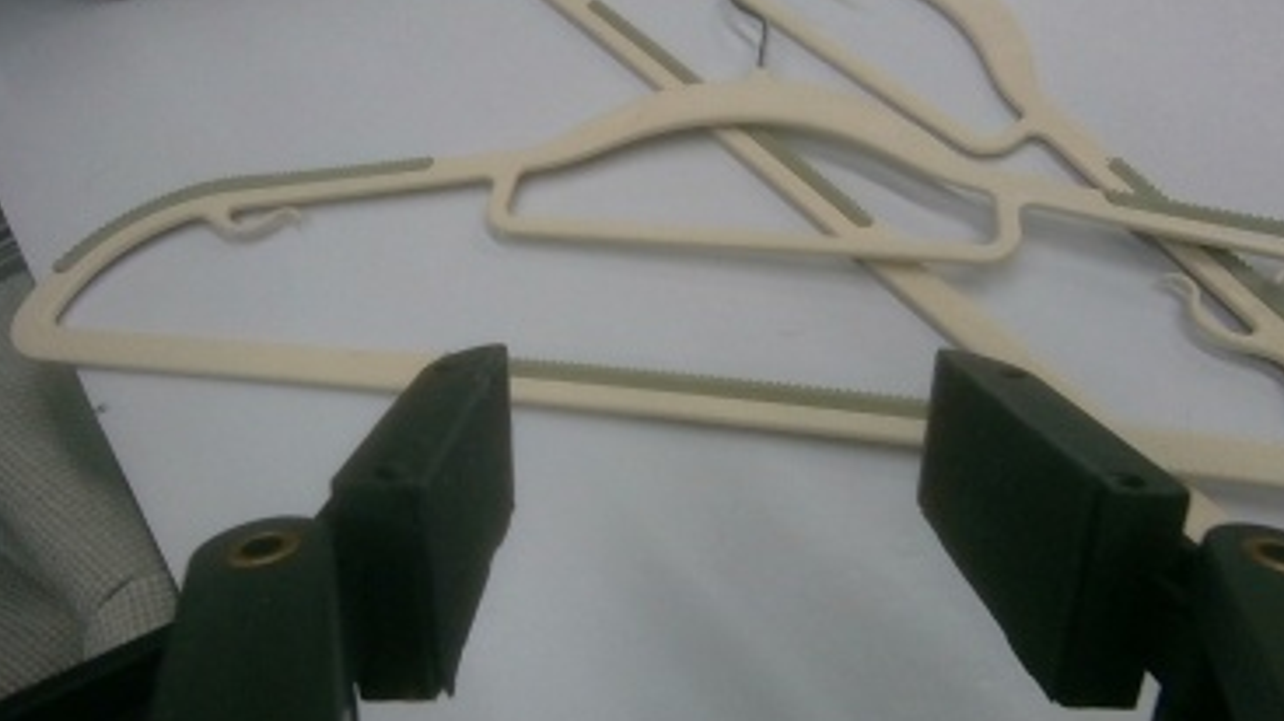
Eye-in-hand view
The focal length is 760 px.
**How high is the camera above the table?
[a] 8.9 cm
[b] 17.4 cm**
b

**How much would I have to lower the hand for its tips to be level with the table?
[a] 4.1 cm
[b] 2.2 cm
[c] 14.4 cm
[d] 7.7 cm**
d

